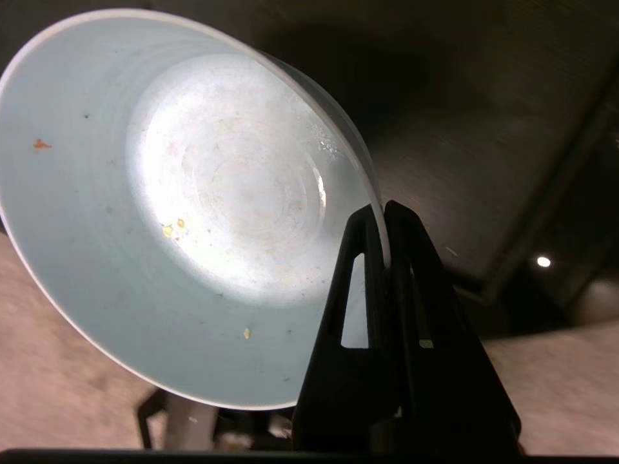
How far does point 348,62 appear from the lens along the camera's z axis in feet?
0.75

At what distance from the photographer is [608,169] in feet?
0.71

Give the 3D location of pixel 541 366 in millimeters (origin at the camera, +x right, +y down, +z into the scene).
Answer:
(440, 256, 745)

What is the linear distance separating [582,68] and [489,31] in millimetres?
53

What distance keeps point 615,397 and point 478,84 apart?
2.644 feet

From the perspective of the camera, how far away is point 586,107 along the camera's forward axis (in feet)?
0.69

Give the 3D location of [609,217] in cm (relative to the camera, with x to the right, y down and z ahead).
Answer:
(17.5, -0.9, 22.5)

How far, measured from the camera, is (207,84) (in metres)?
0.17

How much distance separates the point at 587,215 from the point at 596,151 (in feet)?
0.12

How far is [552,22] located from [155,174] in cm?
20.8

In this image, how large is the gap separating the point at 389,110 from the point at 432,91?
0.03 m

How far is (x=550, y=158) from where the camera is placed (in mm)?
222

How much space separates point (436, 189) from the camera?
0.24m

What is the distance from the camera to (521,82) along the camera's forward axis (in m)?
0.21

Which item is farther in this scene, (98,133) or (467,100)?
(467,100)

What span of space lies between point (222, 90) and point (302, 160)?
0.135 ft

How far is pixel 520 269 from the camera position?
248 mm

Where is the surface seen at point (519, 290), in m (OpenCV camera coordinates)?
(0.134, 0.038, 0.253)

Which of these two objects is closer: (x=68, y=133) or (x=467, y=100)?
(x=68, y=133)

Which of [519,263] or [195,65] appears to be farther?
[519,263]

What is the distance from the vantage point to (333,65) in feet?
0.76
